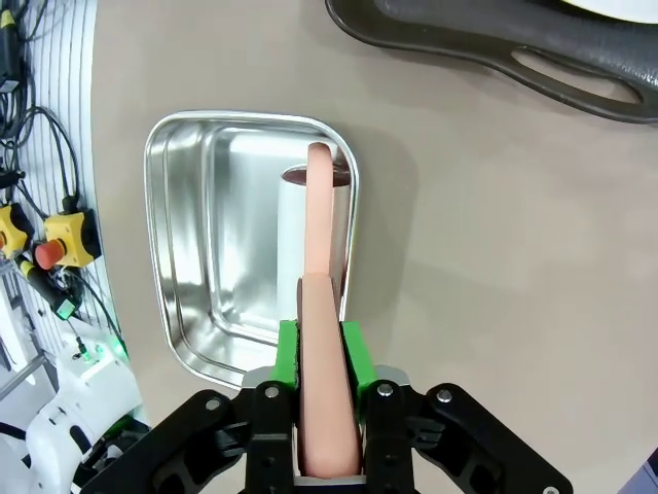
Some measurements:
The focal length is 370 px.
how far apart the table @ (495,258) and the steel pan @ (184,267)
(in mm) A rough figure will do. roughly 210mm
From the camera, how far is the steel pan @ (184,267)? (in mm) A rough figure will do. roughly 251mm
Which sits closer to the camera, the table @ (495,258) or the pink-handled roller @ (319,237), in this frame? the pink-handled roller
